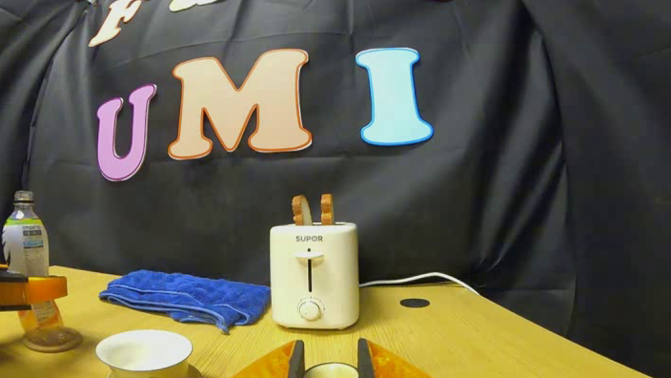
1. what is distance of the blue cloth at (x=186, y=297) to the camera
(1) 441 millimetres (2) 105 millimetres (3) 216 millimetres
1
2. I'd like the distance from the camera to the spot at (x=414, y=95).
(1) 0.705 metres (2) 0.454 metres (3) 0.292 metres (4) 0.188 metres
1
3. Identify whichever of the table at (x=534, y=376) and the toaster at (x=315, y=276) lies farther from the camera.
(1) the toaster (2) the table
1
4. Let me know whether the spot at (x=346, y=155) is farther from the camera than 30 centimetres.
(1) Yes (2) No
1
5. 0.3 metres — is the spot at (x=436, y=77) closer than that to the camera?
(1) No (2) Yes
1
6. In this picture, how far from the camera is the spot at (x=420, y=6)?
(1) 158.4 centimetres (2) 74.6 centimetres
2
